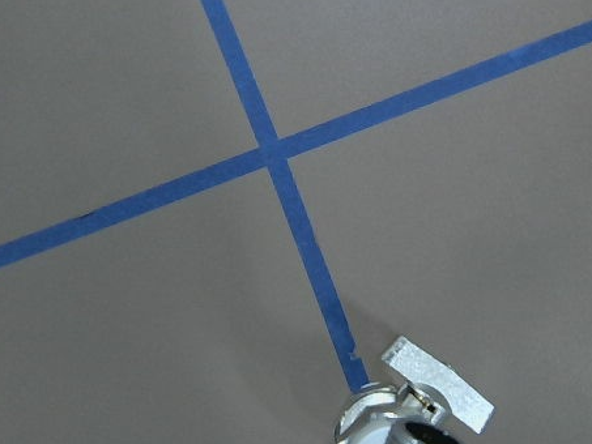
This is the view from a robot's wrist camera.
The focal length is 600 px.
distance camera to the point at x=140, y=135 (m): 0.29
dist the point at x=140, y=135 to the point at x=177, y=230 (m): 0.05
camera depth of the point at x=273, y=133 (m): 0.29
